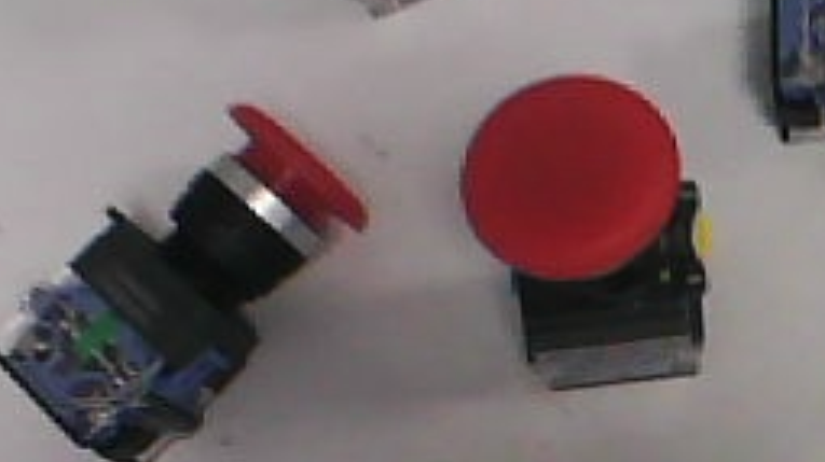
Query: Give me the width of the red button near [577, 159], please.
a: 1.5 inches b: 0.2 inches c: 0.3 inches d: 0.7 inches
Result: a
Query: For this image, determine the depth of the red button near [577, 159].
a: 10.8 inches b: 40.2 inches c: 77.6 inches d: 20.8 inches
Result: a
